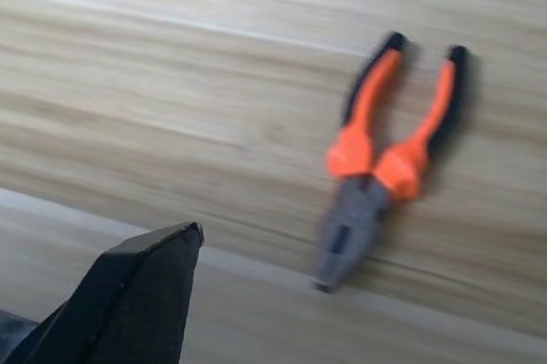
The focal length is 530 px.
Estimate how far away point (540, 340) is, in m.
0.204
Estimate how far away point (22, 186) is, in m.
0.252
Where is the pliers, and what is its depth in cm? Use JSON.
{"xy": [374, 184], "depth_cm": 22.5}
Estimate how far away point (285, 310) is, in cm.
21.3
